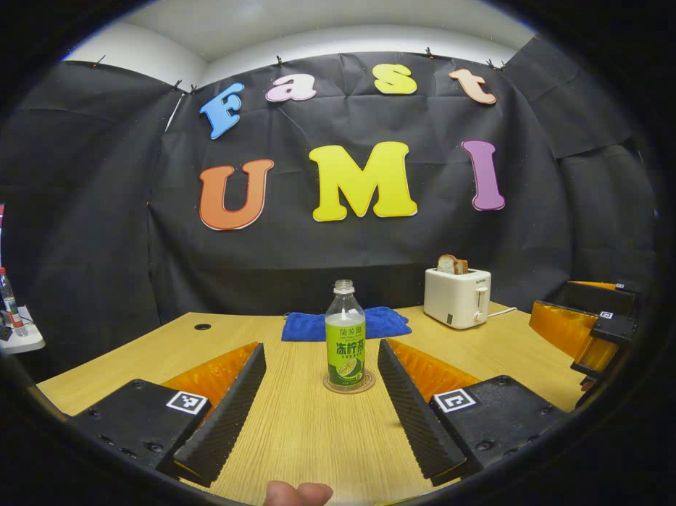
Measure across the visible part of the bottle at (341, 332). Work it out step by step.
True size ≈ 5.3 cm
Edges: (325, 333), (365, 332)
Size in the image = √((365 - 325)² + (333 - 332)²) = 40 px
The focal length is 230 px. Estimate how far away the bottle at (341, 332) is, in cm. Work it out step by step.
Depth = focal length × true size / size in the image = 230 × 5.3 / 40 = 30.5 cm
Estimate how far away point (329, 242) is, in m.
0.700
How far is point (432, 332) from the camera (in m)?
0.470
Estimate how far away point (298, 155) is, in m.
0.744
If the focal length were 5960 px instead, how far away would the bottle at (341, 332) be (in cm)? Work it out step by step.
Depth = focal length × true size / size in the image = 5960 × 5.3 / 40 = 789.7 cm
